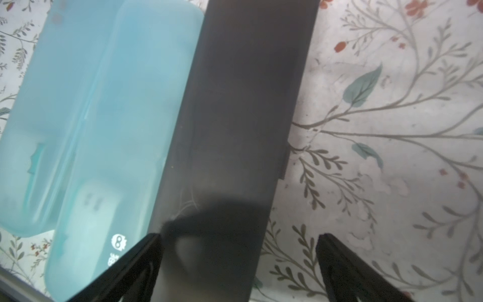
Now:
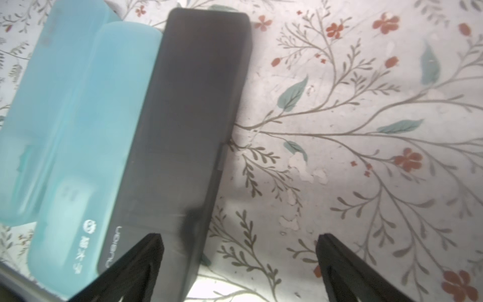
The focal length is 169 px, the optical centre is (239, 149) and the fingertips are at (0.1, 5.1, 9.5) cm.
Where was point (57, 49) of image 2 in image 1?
[70, 30]
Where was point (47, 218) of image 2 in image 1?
[67, 229]
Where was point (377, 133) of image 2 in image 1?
[473, 135]
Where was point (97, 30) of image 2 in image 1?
[119, 6]
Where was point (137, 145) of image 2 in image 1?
[178, 146]
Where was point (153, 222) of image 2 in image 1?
[199, 236]
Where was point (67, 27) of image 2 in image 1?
[82, 2]
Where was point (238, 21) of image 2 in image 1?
out of view
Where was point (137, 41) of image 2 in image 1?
[171, 20]
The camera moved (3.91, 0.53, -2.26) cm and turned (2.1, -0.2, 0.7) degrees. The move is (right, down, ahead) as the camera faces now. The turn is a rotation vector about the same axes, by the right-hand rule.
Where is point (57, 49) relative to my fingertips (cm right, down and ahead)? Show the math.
In image 1: (70, 30)
Lens distortion: small
With the camera's turn undone = (70, 30) rotated by (-2.1, 0.2, -0.7) degrees = (74, 41)
Shift in x = 74 - 57 = 17 px
Pixels from centre = 74 - 239 = -165 px
Depth = (focal length × move right - pixels from centre × move ahead) / shift = (169 × 3.91 - (-165) × (-2.26)) / 17 = (660.79 - 372.9) / 17 = 287.89 / 17 = 16.9 cm
Right of the camera ≈ -18.2 cm
Down from the camera ≈ -9.3 cm
Offset = (right, down, depth) - fingertips = (-18.2, -9.3, 16.9) - (0.1, 5.1, 9.5) = (-18.3, -14.4, 7.4) cm
If I closed now, would that point be between the fingertips? no
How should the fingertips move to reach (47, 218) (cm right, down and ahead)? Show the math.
In image 1: (67, 229)
Lens distortion: small
With the camera's turn undone = (67, 229) rotated by (-2.1, 0.2, -0.7) degrees = (66, 239)
Shift in y = 239 - 218 = 21 px
Pixels from centre = 239 - 149 = 90 px
Depth = (focal length × move down - pixels from centre × move ahead) / shift = (169 × 0.53 - 90 × (-2.26)) / 21 = (89.57 - (-203.4)) / 21 = 292.97 / 21 = 14.0 cm
Right of the camera ≈ -15.9 cm
Down from the camera ≈ 5.4 cm
Offset = (right, down, depth) - fingertips = (-15.9, 5.4, 14.0) - (0.1, 5.1, 9.5) = (-16.0, 0.3, 4.5) cm
If I closed now, would that point be between the fingertips? no
